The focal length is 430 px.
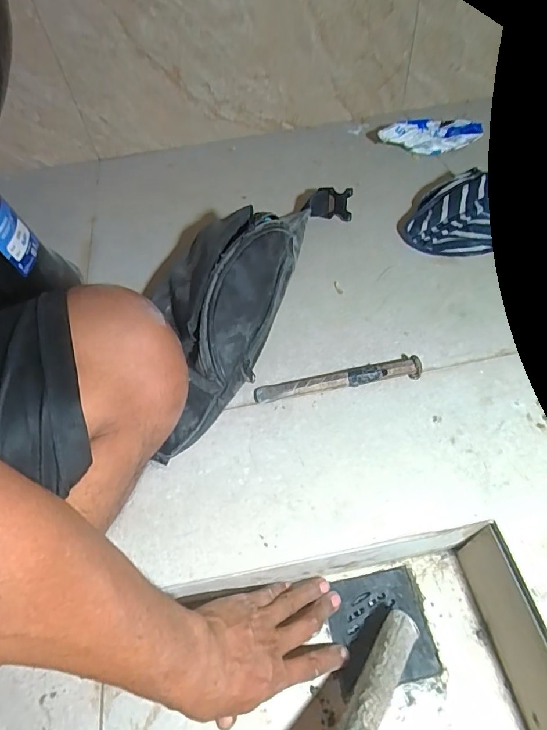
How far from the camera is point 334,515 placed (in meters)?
0.410

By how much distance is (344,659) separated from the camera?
1.414ft

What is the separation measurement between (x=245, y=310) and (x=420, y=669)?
413 millimetres

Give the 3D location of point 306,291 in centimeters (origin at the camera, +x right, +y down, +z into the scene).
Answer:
(4.5, -10.0, 58.6)

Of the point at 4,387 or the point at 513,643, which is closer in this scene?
the point at 4,387

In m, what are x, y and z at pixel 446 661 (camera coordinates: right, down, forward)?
(0.175, 0.299, 0.434)

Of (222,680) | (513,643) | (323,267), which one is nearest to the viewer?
(222,680)

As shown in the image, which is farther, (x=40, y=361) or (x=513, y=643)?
(x=513, y=643)

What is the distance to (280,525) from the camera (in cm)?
40.6

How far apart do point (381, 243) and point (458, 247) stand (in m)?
0.108

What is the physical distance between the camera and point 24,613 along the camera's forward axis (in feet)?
0.726

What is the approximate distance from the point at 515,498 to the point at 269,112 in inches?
31.11

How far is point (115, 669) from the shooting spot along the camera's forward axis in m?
0.271

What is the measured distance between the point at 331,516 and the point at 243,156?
699 millimetres

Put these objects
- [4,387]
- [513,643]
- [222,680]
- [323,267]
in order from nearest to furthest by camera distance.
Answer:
[4,387] < [222,680] < [513,643] < [323,267]

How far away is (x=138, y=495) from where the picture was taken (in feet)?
1.421

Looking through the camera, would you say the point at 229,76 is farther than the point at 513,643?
Yes

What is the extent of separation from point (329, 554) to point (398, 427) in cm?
14.8

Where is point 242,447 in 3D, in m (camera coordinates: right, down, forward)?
(-0.033, 0.087, 0.456)

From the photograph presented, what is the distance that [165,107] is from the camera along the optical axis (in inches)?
30.60

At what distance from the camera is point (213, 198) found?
0.750m

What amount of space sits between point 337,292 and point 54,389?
15.25 inches

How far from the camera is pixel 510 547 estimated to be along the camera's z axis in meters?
0.384
